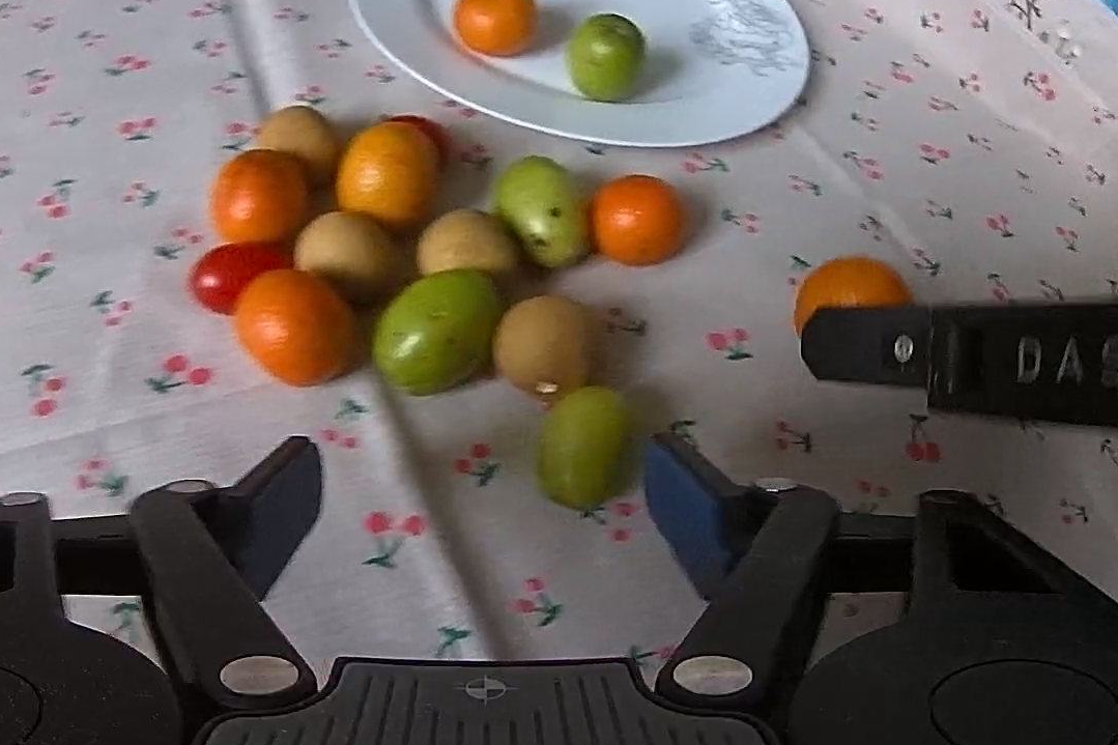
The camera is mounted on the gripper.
Prompt: the green fruit at pixel x=432, y=340 broader than 1.7 centimeters
(yes/no)
Response: yes

Prompt: Compare the depth of the white plate and the tangerine at pixel x=259, y=195; which is closer to the camera?
Response: the tangerine

Prompt: What's the straight distance from the tangerine at pixel x=259, y=195 over to the white plate at pixel x=725, y=63?
Response: 20.5 centimeters

Prompt: Do you know how wide the tangerine at pixel x=259, y=195 is?
Response: 2.9 centimeters

